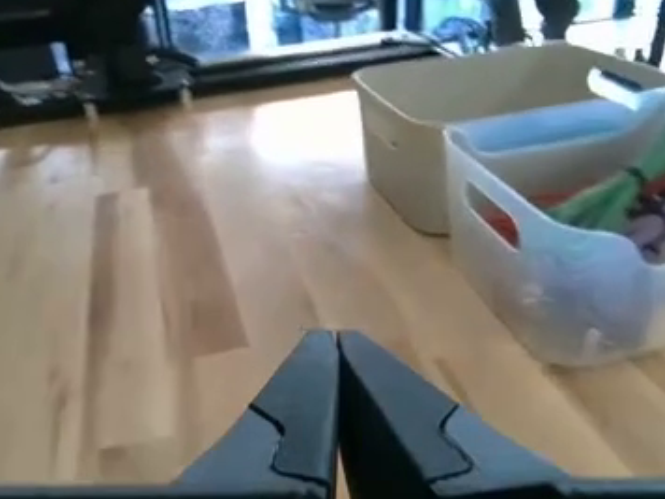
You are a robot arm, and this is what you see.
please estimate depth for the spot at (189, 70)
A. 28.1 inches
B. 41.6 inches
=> A
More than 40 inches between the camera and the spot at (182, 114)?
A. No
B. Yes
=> A
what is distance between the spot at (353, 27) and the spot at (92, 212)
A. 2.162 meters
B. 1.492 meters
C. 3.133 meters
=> C
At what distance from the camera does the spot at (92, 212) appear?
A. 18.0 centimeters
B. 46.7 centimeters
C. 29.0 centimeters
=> B
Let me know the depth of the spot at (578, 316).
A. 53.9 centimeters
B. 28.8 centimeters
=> B
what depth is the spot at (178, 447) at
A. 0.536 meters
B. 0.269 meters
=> B
